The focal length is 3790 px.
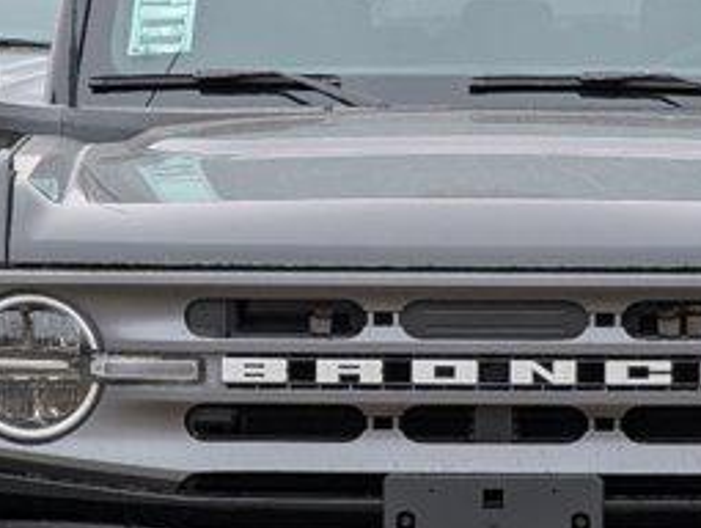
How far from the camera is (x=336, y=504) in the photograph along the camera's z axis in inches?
200

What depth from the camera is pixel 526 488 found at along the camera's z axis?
501 centimetres

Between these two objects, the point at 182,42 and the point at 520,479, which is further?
the point at 182,42

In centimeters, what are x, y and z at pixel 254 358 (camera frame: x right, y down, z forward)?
(-13, 13, 511)

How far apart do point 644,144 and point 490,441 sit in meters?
0.87

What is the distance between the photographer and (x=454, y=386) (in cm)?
508

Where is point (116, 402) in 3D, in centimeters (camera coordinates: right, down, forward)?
(-32, 19, 515)

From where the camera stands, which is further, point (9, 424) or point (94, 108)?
point (94, 108)

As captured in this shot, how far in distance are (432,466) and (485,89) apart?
1.37m

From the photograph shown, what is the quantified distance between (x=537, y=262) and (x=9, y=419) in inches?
29.4

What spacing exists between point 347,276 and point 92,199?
48cm

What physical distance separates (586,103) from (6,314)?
55.5 inches

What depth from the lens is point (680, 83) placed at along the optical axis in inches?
247

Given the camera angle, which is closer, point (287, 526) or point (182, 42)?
point (287, 526)

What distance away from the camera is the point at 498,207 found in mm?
5208

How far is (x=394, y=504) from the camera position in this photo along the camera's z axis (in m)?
5.02

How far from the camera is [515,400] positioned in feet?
16.6

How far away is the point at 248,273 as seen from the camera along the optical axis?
5.11m

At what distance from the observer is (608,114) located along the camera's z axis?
20.2 ft

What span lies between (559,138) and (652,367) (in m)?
0.84

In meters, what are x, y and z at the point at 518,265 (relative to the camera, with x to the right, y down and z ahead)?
(0.23, 0.00, 5.10)
